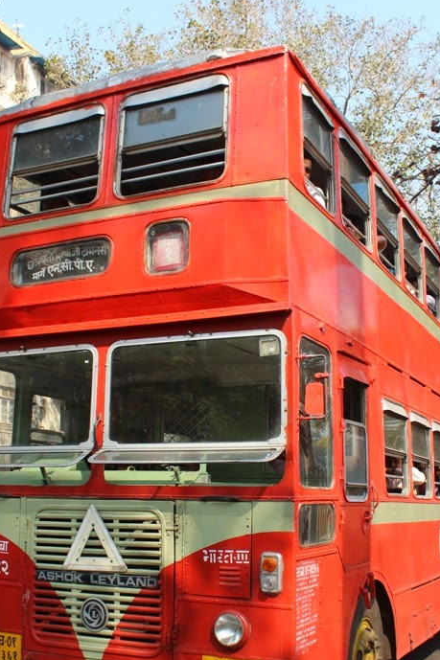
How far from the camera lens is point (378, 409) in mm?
6298

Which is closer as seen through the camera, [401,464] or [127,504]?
[127,504]

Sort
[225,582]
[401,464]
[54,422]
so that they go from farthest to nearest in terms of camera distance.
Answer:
[401,464]
[54,422]
[225,582]

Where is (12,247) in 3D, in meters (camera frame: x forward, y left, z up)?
(5.60, 1.40, 0.55)

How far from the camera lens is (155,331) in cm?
492

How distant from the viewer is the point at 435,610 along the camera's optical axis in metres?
8.08

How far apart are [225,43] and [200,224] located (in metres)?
19.4

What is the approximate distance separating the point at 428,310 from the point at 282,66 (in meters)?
4.34

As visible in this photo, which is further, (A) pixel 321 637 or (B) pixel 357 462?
(B) pixel 357 462

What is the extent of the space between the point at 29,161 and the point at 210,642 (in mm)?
3425

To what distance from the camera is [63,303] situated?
5256mm

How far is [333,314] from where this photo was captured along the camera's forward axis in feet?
17.7

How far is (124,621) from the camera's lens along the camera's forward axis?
466 cm

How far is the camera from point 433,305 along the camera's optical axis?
29.8 feet

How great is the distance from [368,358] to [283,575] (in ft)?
7.37

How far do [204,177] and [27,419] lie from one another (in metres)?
1.91

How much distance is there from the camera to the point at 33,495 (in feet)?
16.7

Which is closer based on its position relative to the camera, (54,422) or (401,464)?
(54,422)

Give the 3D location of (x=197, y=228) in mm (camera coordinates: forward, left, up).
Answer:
(4944, 131, 600)

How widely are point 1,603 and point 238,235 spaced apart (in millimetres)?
2700

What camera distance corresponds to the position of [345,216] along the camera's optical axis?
6.10 meters

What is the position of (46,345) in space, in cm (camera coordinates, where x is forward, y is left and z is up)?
(528, 111, -10)

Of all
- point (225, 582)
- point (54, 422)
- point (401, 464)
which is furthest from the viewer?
point (401, 464)
